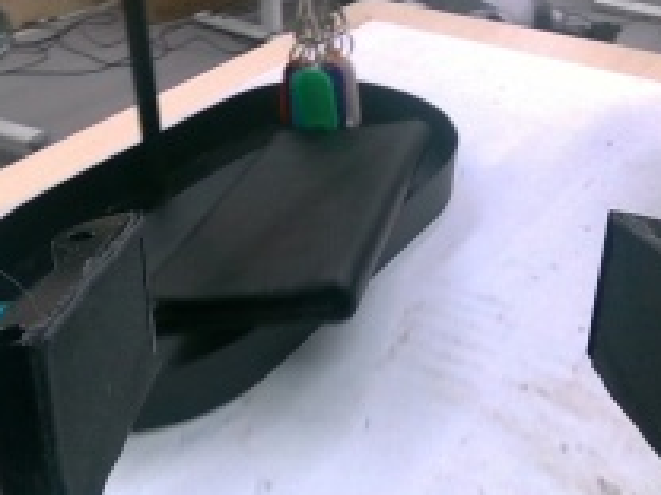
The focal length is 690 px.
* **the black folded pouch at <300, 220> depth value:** 314 millimetres
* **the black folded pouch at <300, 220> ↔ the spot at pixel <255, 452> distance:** 106 millimetres
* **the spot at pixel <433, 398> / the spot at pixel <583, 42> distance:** 469 millimetres
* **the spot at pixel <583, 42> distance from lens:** 632 millimetres
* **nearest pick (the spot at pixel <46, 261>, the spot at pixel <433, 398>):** the spot at pixel <433, 398>
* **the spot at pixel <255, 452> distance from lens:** 258 millimetres
